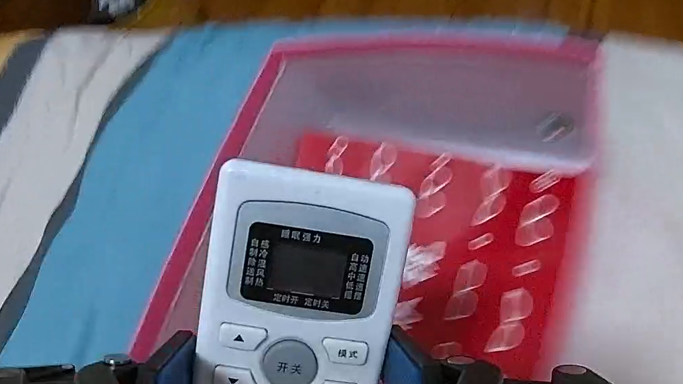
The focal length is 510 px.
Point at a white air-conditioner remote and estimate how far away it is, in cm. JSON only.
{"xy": [305, 264], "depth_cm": 12.1}
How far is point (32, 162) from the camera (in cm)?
62.0
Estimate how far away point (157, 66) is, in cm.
57.0
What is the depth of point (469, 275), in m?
0.274
